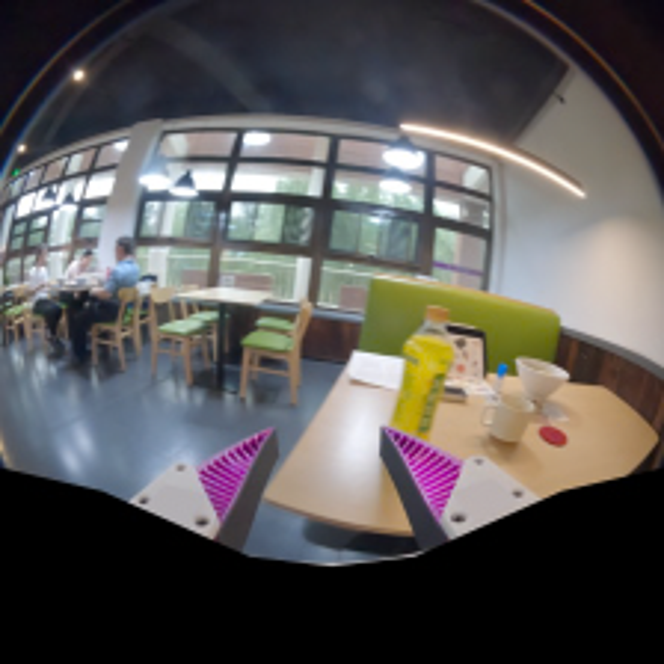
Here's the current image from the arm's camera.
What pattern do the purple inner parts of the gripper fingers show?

Stripes

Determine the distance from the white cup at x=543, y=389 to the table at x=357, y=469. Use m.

0.60 m

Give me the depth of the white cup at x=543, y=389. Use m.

0.52 m

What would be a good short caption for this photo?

Robot gripper in a café

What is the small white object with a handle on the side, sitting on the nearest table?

A mug

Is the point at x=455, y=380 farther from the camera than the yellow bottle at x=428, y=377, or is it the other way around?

the point at x=455, y=380

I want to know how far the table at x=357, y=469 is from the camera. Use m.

0.31 m

